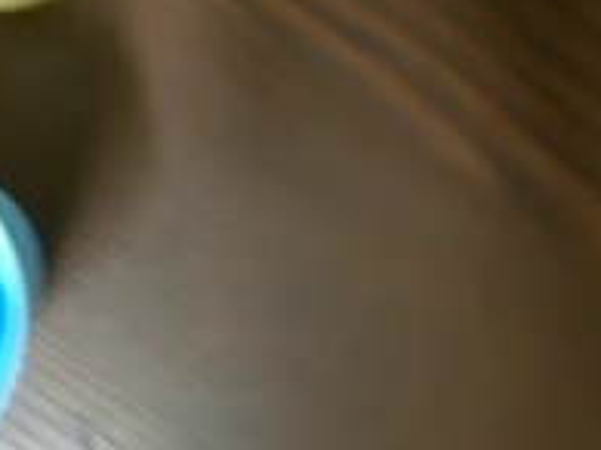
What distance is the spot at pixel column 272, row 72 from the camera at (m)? about 0.286m
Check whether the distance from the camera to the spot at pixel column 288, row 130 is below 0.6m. yes
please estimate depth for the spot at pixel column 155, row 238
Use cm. about 28.5cm
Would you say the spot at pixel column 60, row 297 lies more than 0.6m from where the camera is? no
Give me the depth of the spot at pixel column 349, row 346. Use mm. about 291mm
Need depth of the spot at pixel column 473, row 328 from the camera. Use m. about 0.294m
